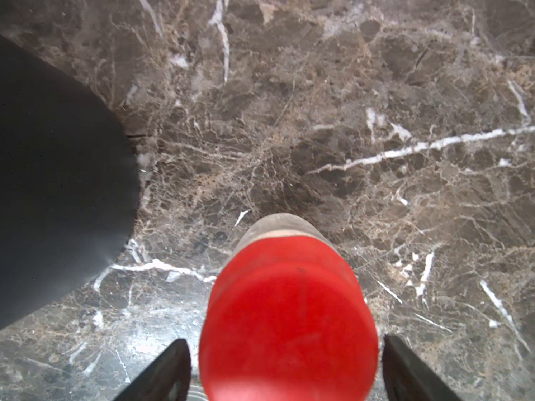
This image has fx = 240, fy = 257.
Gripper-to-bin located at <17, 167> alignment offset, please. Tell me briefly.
Shift 11.9 cm left and 5.8 cm up.
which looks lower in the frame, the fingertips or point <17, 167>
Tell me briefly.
The fingertips are lower in the frame.
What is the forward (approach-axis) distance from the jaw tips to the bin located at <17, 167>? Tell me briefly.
That'd be 3.9 cm.
